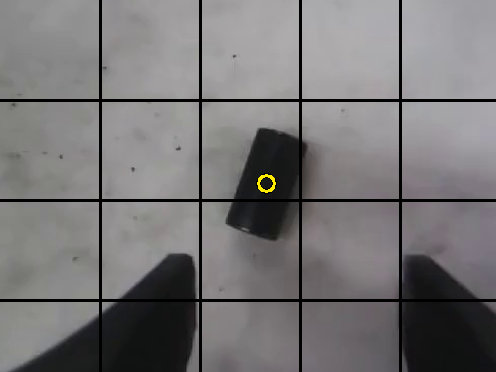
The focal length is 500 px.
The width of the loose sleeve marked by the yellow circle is 18 mm.
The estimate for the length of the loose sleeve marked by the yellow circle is 35 mm.
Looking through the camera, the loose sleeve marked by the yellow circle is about 162 mm away.
